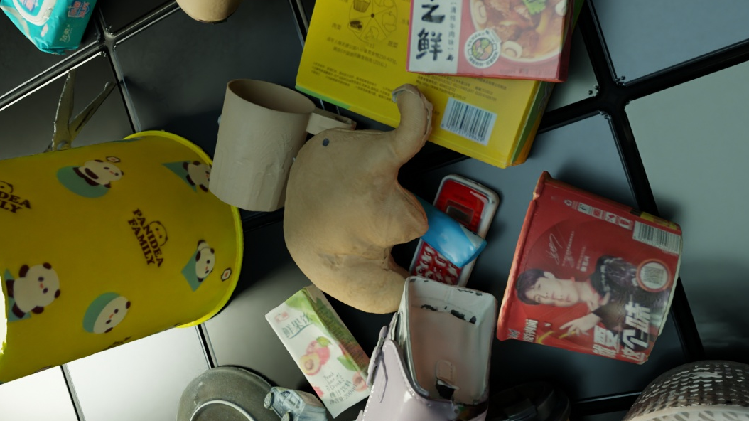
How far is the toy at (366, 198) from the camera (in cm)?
55.8
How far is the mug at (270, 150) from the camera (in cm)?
62.5
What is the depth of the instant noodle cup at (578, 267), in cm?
49.6
